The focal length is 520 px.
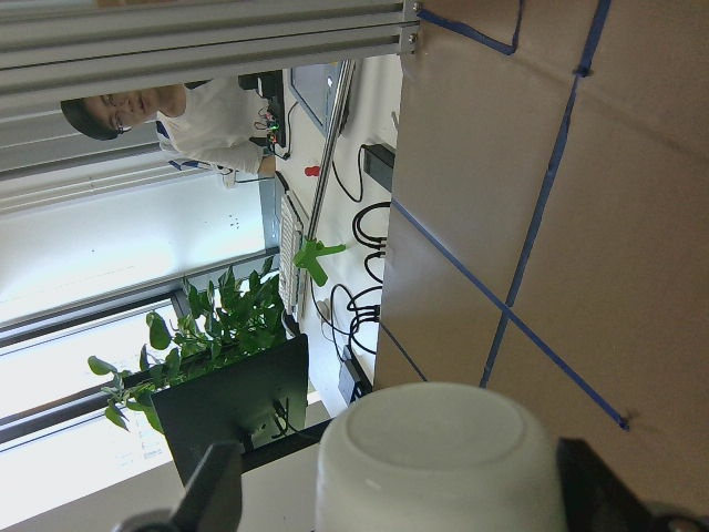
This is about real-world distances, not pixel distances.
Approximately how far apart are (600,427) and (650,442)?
50 mm

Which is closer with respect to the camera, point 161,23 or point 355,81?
point 161,23

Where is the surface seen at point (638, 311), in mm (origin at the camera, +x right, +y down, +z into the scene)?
(221, 36, 404)

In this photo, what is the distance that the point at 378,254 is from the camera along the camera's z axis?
86.4 cm

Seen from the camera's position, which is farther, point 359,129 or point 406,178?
point 359,129

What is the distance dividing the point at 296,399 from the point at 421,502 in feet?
3.63

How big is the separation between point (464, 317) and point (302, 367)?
0.56 m

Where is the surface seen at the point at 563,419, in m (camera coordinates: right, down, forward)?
(0.208, 0.155, 0.520)

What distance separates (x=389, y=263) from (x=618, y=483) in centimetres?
65.3

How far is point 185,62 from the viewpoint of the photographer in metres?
0.45

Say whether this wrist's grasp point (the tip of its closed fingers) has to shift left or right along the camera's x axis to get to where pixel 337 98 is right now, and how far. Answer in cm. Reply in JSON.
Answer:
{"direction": "left", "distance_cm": 4.2}

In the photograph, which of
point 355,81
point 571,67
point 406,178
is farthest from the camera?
point 355,81

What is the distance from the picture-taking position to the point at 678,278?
365 mm

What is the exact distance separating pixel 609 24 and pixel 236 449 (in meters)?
0.37

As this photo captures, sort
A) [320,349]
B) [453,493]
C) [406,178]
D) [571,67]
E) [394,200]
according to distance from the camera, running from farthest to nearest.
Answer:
[320,349] > [394,200] > [406,178] > [571,67] > [453,493]

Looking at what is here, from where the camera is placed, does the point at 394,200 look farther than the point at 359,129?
No

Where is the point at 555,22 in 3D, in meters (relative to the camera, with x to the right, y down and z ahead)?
(0.153, -0.188, 0.397)

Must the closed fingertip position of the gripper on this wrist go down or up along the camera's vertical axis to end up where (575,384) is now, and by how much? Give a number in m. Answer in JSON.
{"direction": "down", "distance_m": 0.054}

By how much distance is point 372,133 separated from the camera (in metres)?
0.85

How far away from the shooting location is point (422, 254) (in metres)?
0.67

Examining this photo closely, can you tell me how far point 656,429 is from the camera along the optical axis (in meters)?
0.42

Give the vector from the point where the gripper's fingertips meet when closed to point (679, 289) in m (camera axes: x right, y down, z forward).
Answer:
(0.219, -0.041, 0.206)

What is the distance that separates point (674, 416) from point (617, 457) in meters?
0.09

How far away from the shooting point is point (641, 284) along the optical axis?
393 mm

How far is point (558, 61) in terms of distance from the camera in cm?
40.3

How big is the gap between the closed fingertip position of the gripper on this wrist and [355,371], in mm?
1070

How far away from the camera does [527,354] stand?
54.0 cm
